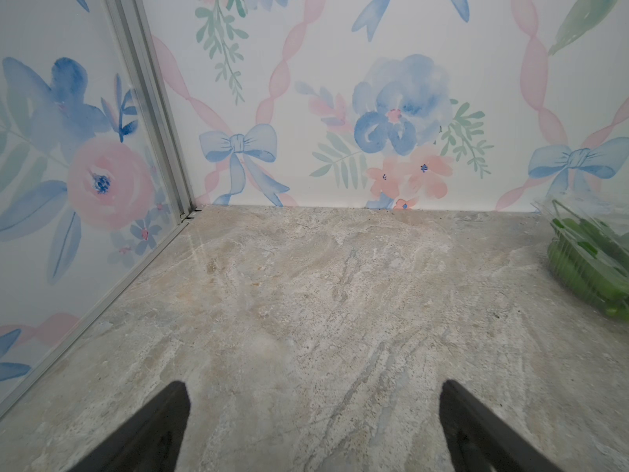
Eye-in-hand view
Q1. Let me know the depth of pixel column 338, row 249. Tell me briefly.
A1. I'd estimate 14.3 inches.

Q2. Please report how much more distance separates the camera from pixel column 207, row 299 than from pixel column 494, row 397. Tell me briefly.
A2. About 3.6 inches further away.

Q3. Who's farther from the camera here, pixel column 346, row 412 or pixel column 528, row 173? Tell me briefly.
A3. My answer is pixel column 528, row 173.

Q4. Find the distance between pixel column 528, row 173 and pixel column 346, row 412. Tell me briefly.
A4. It comes to 19.0 inches.

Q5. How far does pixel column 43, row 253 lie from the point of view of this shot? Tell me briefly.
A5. It's roughly 11.5 inches from the lens.

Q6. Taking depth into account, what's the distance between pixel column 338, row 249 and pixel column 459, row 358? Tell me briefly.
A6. Approximately 7.3 inches.

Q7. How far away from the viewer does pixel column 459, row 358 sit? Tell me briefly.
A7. The camera is 8.9 inches from pixel column 459, row 358.

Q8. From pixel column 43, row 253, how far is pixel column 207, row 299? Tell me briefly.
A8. Approximately 7.4 inches.

